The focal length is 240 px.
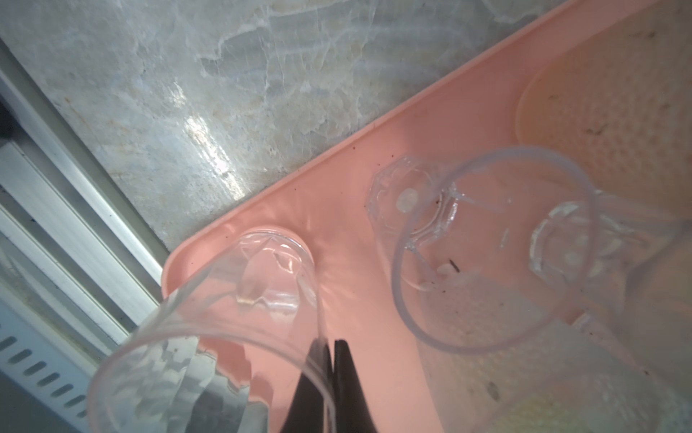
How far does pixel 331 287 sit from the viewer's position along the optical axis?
0.152 meters

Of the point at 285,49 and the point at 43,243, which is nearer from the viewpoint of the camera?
the point at 285,49

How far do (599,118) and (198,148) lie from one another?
0.545ft

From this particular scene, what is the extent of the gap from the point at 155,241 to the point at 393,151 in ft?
0.468

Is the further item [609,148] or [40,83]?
[40,83]

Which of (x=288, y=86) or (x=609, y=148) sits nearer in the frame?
(x=609, y=148)

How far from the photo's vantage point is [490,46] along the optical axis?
0.122 m

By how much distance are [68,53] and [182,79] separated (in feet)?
0.163

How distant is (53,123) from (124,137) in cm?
3.2

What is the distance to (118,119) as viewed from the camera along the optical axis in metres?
0.120

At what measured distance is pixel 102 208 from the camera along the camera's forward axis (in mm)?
133

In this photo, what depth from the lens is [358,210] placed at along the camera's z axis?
0.455ft

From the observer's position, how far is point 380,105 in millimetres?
126

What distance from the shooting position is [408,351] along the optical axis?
0.173 meters

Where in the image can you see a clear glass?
(224, 337)

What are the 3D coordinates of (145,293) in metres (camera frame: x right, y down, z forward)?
(-0.112, 0.044, 0.149)

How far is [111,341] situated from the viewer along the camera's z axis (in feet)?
0.512

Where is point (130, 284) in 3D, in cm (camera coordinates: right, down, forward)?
(-11.9, 3.9, 14.7)
